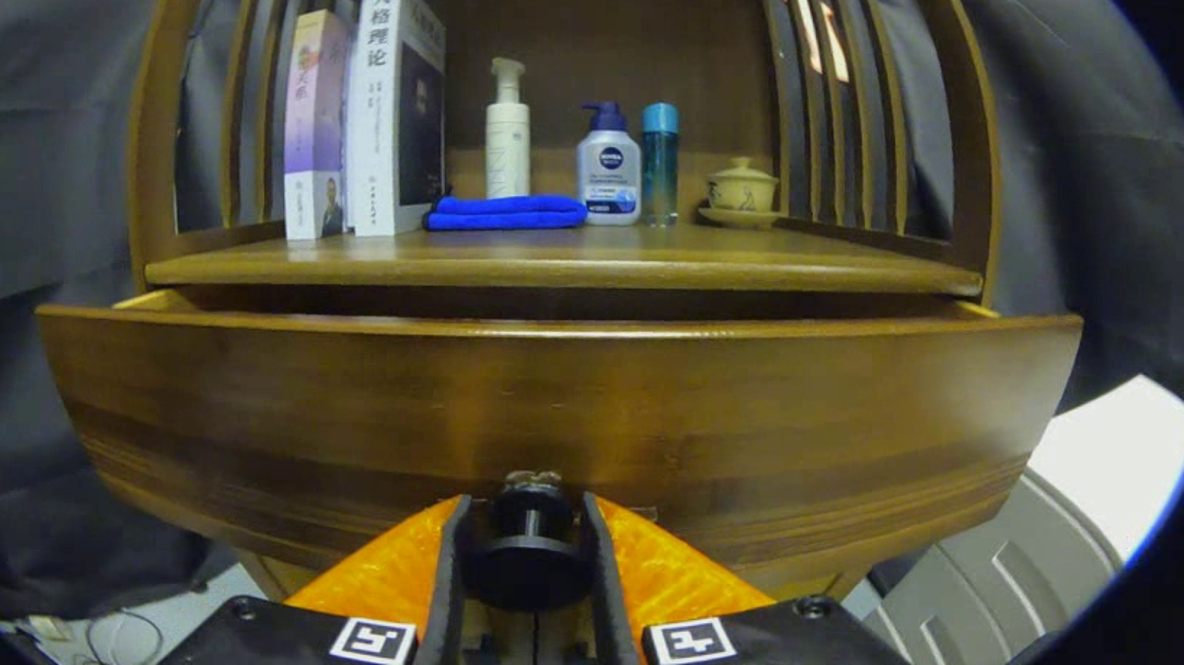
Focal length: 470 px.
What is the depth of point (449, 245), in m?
0.282
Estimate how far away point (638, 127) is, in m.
0.511
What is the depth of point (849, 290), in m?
0.201
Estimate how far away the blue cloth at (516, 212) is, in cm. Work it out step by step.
Real size ~ 13.2 cm
Endpoints: (430, 214), (586, 211)
Size in pixels = sqrt((586 - 430)**2 + (214 - 211)**2) = 156 px
Distance from the camera = focal length * real size / size in pixels = 470 * 13.2 / 156 = 39.8 cm
